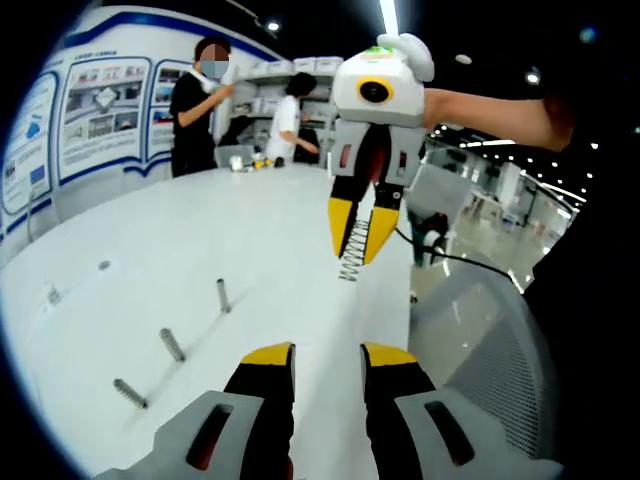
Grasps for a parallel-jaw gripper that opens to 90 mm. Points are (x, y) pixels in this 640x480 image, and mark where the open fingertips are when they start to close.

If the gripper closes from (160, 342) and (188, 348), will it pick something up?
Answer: Yes

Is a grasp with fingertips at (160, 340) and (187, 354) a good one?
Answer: Yes

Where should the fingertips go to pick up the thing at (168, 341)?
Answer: [[164, 351], [182, 342]]

